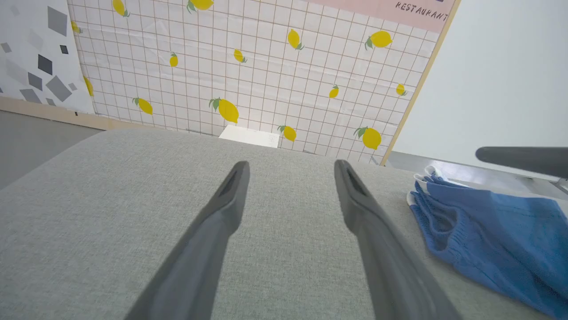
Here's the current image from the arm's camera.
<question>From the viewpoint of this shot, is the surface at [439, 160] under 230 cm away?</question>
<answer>Yes</answer>
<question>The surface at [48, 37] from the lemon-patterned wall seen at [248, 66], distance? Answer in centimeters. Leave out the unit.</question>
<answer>74.8</answer>
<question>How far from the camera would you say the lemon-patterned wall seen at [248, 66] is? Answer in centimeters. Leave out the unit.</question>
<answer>77.6</answer>
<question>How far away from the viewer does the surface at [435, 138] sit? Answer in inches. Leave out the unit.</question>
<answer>41.9</answer>
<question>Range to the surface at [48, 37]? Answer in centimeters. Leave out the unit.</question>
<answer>74.7</answer>
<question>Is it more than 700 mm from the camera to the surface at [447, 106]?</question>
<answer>Yes</answer>
